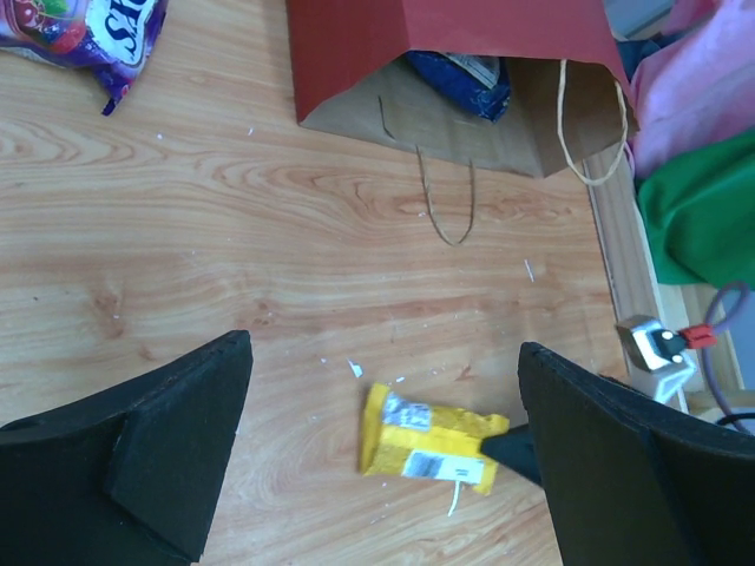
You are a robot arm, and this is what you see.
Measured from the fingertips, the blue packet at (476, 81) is 37.5 centimeters away.
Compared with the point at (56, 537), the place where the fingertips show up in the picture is higher.
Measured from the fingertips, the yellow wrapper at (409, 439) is 20.8 centimeters away.
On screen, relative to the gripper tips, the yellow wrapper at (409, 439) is lower.
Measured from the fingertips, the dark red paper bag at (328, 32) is 28.0 centimeters away.
